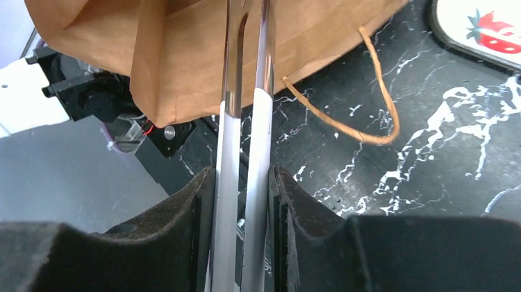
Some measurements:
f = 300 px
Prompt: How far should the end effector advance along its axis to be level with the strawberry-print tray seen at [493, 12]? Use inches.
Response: around 7.2 inches

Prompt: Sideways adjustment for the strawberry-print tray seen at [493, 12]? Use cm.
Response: 23.1 centimetres to the right

